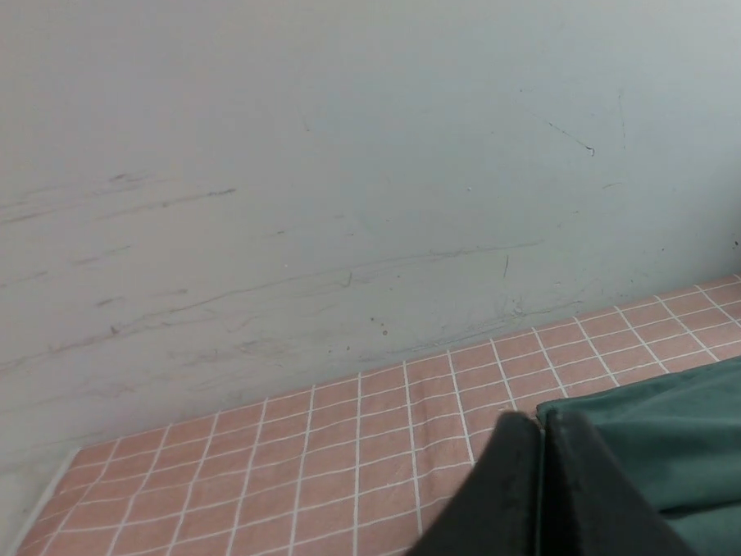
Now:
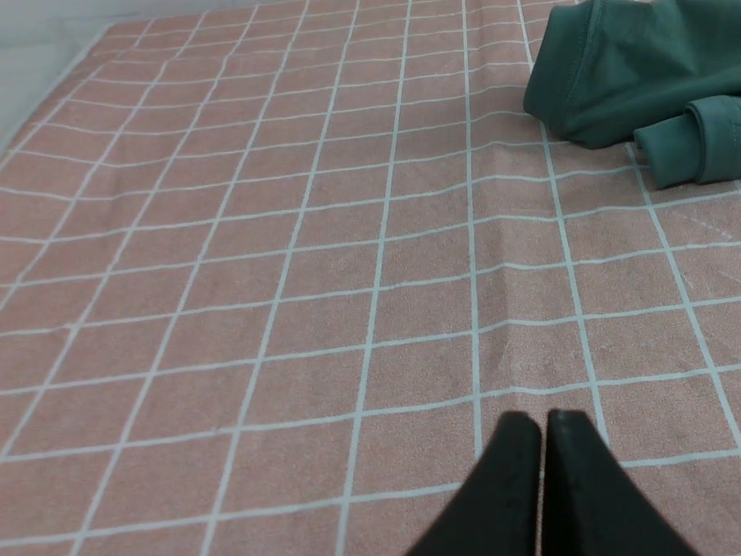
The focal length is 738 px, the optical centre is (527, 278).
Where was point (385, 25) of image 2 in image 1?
[338, 427]
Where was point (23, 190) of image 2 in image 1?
out of view
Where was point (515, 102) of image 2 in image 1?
hidden
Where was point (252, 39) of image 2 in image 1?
[215, 457]
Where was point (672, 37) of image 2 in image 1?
hidden
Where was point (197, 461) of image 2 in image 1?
out of view
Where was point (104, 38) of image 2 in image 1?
[71, 468]
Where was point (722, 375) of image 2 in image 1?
out of view
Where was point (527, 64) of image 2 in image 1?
[469, 465]
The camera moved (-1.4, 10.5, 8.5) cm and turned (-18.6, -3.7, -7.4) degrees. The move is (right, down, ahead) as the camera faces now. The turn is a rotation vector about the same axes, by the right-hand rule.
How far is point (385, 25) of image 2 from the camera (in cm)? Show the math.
Match in image 1: (338, 427)
Lens distortion: small
Corrected for the turn = (338, 427) rotated by (18.6, 3.7, 7.4) degrees = (388, 163)
Shift in y = 163 - 25 = 138 px
Pixels from centre = 163 - 278 = -115 px
Depth = (focal length * move down - pixels from centre * move ahead) / shift = (738 * 10.5 - (-115) * 8.5) / 138 = (7749 - (-977.5)) / 138 = 8726.5 / 138 = 63.2 cm
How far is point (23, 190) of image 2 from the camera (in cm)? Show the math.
Match in image 1: out of view, so can't triangulate
Depth by eye ≈ 46.5 cm
